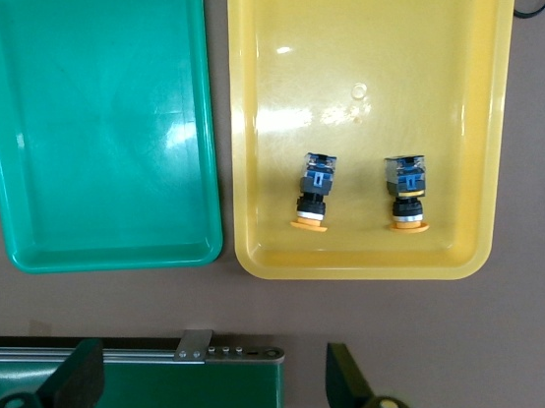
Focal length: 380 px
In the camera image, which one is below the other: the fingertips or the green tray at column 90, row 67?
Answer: the fingertips
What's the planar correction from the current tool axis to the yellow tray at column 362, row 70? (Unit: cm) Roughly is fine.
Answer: right 14, up 18
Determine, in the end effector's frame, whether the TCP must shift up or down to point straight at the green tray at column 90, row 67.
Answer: up
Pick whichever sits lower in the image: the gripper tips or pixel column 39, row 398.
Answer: pixel column 39, row 398
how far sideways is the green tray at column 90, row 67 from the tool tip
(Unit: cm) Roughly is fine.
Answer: left 15
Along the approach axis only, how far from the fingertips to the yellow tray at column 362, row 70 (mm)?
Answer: 252
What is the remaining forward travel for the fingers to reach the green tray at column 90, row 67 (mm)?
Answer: 279
